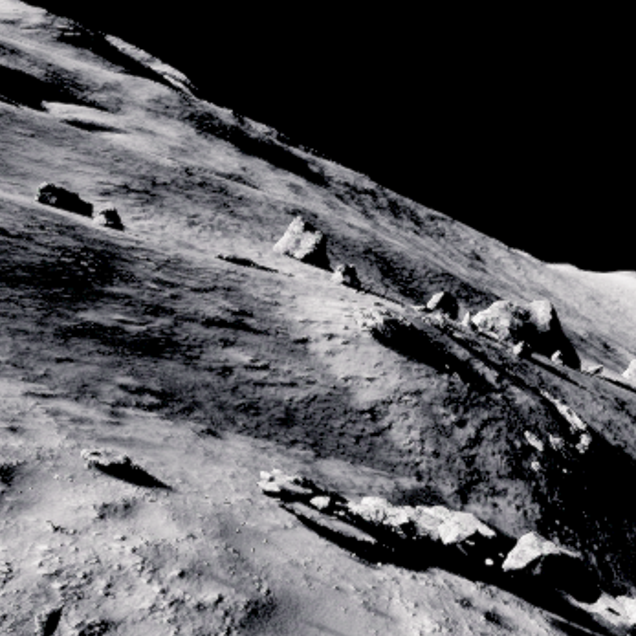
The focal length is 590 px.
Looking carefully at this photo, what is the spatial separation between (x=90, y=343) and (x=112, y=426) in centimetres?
485

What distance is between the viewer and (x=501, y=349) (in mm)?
47225

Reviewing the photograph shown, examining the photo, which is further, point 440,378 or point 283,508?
point 440,378

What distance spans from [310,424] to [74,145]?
72080 millimetres

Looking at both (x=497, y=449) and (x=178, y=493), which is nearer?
(x=178, y=493)

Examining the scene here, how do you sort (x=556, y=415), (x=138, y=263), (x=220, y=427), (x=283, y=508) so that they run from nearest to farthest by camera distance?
(x=283, y=508), (x=220, y=427), (x=138, y=263), (x=556, y=415)

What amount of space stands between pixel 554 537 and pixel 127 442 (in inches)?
564

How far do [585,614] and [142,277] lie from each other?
17664mm

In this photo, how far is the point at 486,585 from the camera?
734 cm

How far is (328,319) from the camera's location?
27920 millimetres

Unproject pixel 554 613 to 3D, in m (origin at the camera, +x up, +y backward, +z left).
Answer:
(-3.74, -7.23, -3.02)

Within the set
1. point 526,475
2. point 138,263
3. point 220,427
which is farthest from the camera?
point 138,263

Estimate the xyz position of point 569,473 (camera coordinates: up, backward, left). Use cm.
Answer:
(-640, -2295, -1032)

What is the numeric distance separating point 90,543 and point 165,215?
203 feet

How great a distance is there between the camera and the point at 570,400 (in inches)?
1614

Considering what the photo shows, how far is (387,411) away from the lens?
2024 cm

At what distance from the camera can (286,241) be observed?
221 feet

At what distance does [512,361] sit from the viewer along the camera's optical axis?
44.0 m

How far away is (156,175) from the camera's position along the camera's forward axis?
272ft

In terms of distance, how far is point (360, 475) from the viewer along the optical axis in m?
13.6

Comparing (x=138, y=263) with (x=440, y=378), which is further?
(x=440, y=378)

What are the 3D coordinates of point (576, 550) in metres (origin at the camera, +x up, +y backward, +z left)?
(-7.20, -17.42, -8.03)

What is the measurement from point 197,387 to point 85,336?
2.64m
